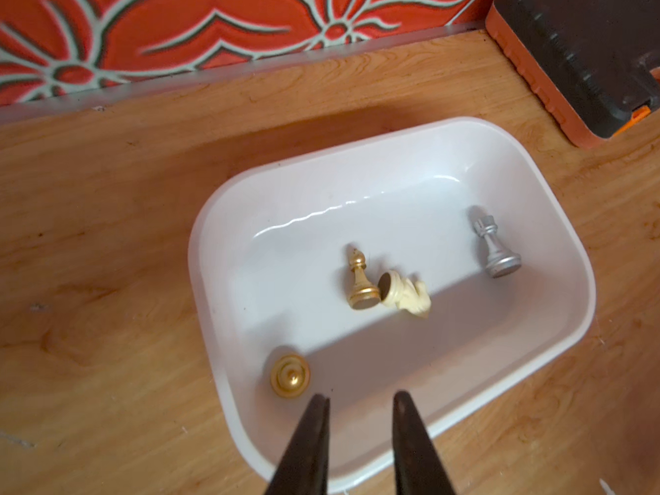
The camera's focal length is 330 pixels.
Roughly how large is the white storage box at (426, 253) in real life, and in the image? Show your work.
Actual size ≈ 24.7 cm
Endpoints: (213, 380), (546, 182)
Size in the image = √((546 - 213)² + (380 - 182)²) = 387 px
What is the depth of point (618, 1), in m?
0.390
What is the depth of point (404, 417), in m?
0.081
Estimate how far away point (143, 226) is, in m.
0.236
